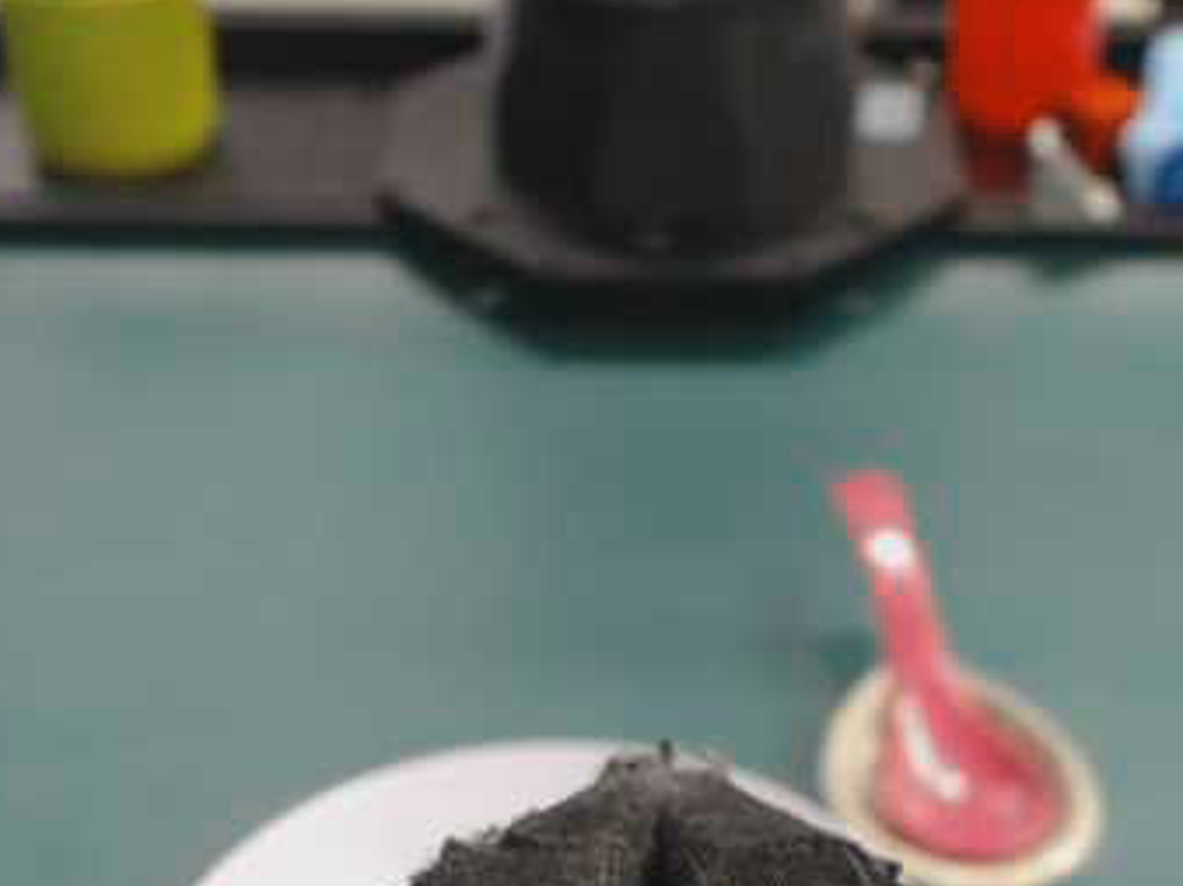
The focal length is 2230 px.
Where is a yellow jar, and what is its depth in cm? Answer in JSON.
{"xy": [106, 47], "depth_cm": 85.4}
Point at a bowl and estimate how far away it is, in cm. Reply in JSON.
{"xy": [1016, 842], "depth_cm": 54.6}
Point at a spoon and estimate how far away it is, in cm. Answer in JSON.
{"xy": [922, 691], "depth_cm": 57.3}
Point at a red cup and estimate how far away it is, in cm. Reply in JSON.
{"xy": [1027, 22], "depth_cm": 90.3}
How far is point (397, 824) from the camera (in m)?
0.526
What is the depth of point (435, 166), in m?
0.861
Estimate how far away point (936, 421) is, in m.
0.769
